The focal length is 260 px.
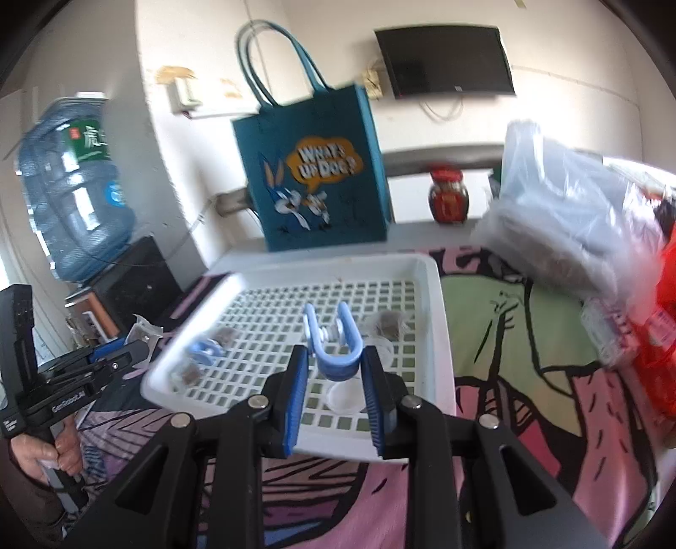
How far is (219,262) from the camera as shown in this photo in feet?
1.89

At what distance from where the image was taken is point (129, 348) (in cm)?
16.7

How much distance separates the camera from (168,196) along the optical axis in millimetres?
484

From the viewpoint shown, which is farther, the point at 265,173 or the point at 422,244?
the point at 265,173

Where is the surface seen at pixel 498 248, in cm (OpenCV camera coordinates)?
(23.5, -5.3, 31.6)

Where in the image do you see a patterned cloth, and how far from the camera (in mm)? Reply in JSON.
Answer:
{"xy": [528, 338], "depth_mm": 204}

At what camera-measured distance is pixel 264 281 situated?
15.46 inches

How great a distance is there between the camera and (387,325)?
0.785 ft

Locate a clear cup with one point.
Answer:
(344, 395)

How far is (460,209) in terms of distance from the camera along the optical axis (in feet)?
1.43

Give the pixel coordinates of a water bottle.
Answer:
(72,203)

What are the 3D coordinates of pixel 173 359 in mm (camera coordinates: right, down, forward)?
(-201, 92, 270)

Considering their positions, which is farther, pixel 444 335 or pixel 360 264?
pixel 360 264

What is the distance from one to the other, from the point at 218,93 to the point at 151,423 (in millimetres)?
822

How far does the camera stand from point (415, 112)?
119.9cm

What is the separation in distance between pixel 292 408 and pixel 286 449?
0.01 meters

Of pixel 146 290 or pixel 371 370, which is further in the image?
pixel 146 290

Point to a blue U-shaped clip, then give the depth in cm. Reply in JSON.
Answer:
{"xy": [339, 367], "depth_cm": 10.9}

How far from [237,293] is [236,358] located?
0.483 ft

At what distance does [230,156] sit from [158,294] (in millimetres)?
441

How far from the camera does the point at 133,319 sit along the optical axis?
42.6cm
